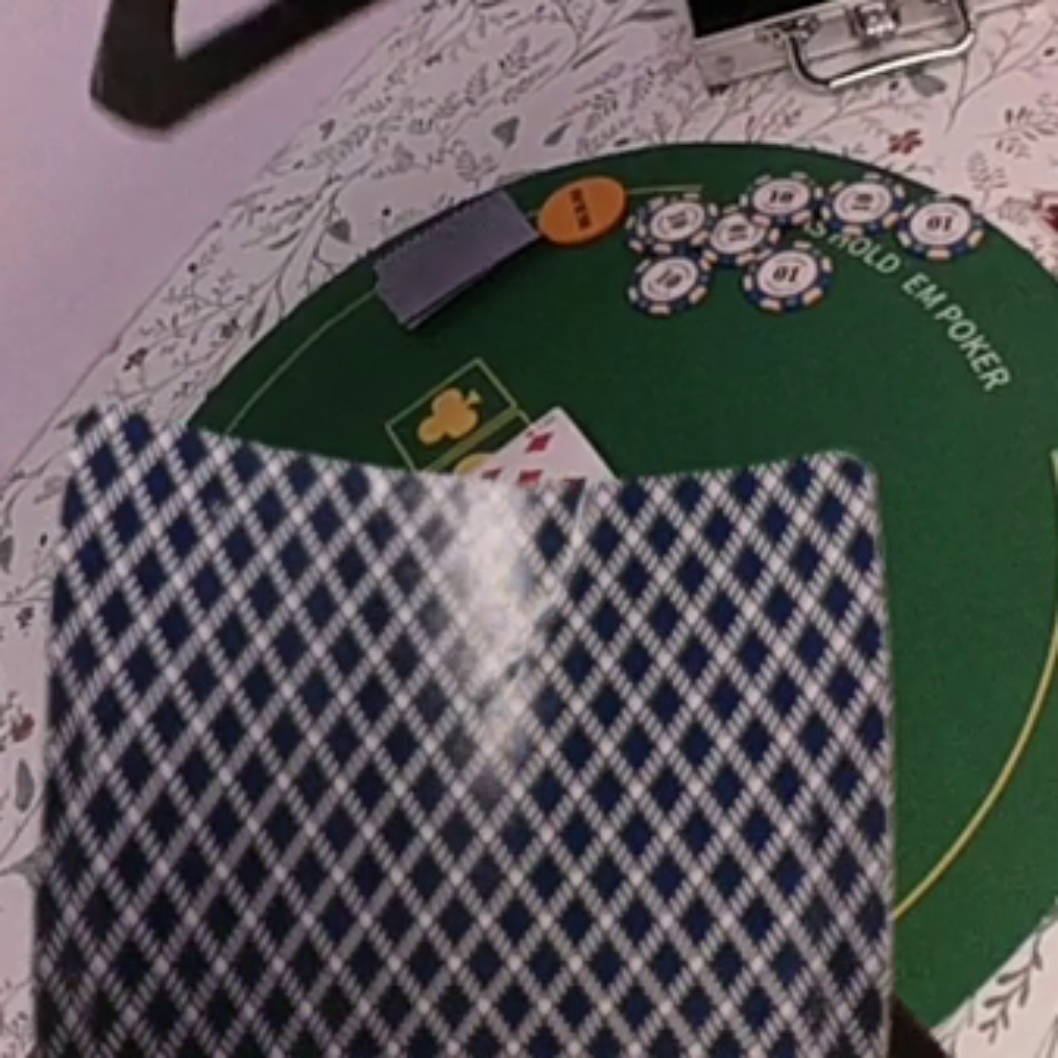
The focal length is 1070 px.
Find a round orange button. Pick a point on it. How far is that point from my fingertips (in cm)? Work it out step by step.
Where the fingertips would meet: pixel (488, 944), depth ~ 9.4 cm
Round orange button: pixel (583, 208), depth ~ 54.6 cm
Ahead = object depth - fingertip depth = 54.6 - 9.4 = 45.2 cm
Right of the fingertips ~ 5.1 cm
Down from the fingertips ~ -15.4 cm
Total distance = sqrt(ahead**2 + right**2 + down**2) = sqrt(45.2**2 + 5.1**2 + (-15.4)**2) = 48.0 cm
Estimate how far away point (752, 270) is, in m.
0.468
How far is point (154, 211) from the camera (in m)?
0.688
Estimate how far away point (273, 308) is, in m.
0.621
